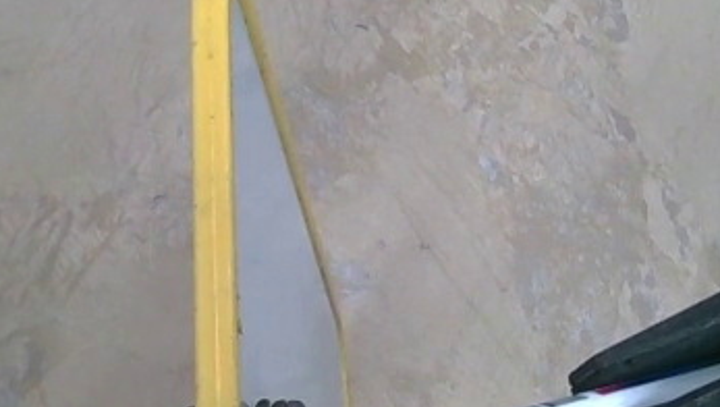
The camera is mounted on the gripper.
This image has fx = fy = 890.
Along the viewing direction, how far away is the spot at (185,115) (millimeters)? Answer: 461mm
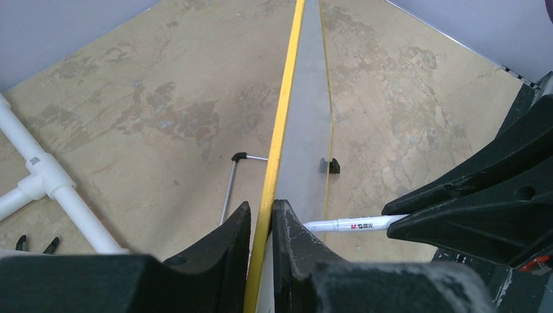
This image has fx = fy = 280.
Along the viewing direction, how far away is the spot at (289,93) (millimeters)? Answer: 171mm
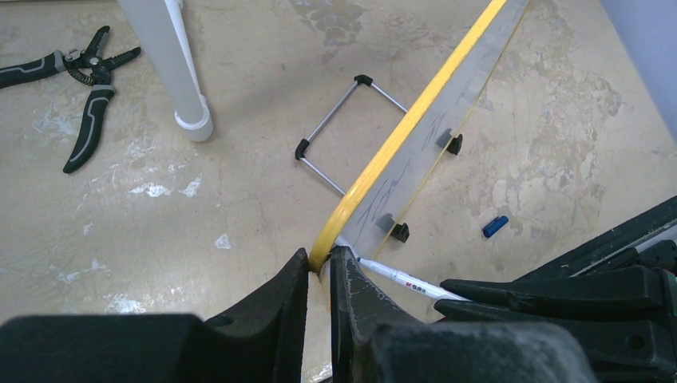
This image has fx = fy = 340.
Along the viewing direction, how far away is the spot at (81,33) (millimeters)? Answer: 386mm
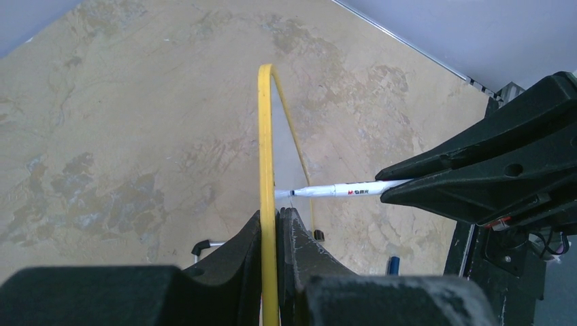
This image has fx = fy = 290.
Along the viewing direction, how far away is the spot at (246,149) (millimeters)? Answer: 435mm
